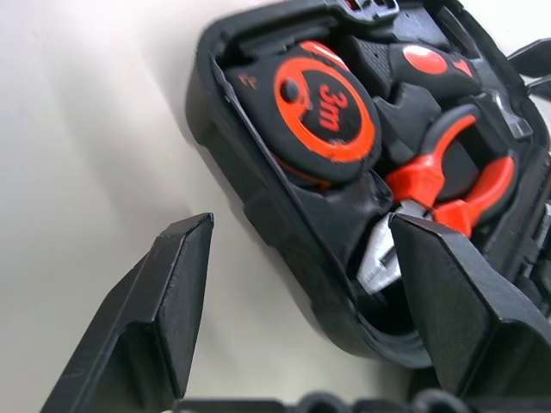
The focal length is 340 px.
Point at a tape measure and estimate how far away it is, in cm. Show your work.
Pixel: (312, 114)
Opposite edges: (278, 56), (353, 178)
Apparent size = √((353 - 278)² + (178 - 56)²) = 143 px
Actual size ≈ 5.3 cm
Depth = focal length × actual size / apparent size = 340 × 5.3 / 143 = 12.6 cm
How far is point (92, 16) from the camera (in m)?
0.128
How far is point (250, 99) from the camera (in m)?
0.113
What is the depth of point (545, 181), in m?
0.193
